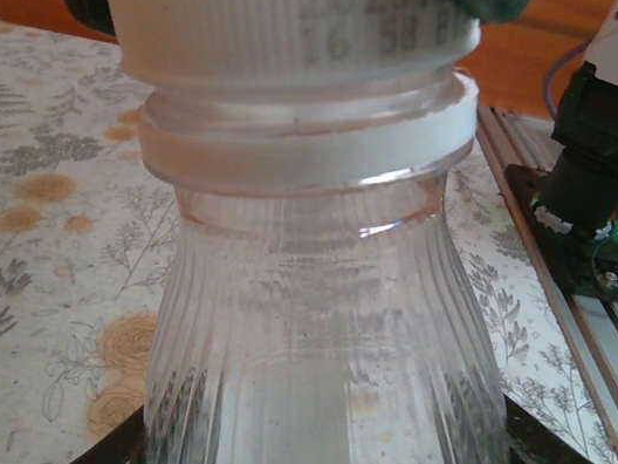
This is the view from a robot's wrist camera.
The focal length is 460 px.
The spot at pixel (613, 374) appears at a camera distance of twenty-eight centimetres.
The spot at pixel (125, 100) and the spot at pixel (541, 331) differ in depth, and the closer of them is the spot at pixel (541, 331).
By my estimate, the spot at pixel (132, 251) is thirty-one centimetres from the camera.
The spot at pixel (541, 331) lies at a distance from the spot at pixel (125, 100) of about forty-five centimetres.
Looking at the spot at pixel (598, 73) and the spot at pixel (59, 56), what sits nearer the lens is the spot at pixel (598, 73).
Measured point to point, the spot at pixel (613, 374) and the spot at pixel (59, 56) are sixty-five centimetres apart.
Going straight from the spot at pixel (132, 251) to the spot at pixel (590, 417) covers thirty centimetres.
The range from the camera to the spot at pixel (590, 417) is twenty-five centimetres.
